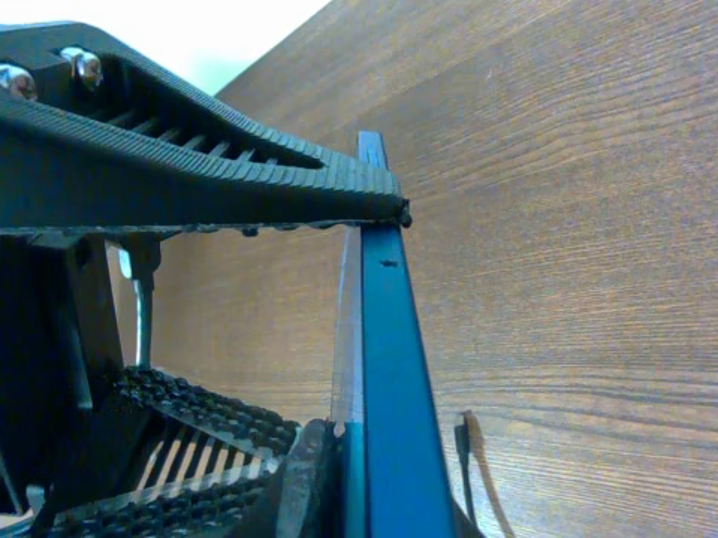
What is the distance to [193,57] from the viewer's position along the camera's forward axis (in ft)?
2.000

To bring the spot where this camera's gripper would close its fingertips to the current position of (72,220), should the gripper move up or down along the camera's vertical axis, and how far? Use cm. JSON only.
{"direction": "up", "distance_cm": 4.1}

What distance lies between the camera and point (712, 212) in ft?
0.807

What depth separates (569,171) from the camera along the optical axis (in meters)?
0.304

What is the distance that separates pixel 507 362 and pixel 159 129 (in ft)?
0.904

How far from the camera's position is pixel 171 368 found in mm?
683

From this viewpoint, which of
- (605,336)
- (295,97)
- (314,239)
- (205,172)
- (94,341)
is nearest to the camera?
(205,172)

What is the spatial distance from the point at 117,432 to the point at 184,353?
21.74 inches

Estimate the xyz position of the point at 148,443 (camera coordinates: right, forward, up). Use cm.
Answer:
(-6.0, 14.0, -5.0)

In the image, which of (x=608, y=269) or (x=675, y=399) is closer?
(x=675, y=399)

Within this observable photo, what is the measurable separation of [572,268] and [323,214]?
0.253 metres

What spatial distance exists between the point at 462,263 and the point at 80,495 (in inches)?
11.05

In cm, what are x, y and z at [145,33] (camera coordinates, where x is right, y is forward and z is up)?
(-25.0, 56.7, 27.6)

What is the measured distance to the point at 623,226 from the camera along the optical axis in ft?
0.907

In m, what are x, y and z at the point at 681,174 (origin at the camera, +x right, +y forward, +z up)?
(0.174, 0.258, 0.051)

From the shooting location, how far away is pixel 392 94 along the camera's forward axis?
1.409 feet

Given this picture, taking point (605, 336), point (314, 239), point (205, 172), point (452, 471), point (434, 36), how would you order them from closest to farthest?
point (205, 172) < point (605, 336) < point (452, 471) < point (434, 36) < point (314, 239)

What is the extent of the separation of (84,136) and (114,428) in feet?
0.328

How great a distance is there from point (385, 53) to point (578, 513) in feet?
1.282

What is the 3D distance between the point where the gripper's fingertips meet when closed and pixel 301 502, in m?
0.034

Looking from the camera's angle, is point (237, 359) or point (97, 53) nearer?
point (97, 53)

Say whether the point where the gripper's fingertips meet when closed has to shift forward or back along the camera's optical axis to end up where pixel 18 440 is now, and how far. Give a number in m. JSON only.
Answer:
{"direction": "forward", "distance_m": 0.022}

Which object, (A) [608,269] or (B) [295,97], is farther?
(B) [295,97]

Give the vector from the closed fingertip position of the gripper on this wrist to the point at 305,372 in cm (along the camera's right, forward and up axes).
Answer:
(-5.1, 37.2, -6.5)

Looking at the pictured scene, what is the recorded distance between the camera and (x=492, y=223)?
33.9cm

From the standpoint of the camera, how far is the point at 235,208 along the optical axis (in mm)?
75

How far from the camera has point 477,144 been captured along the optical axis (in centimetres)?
35.7
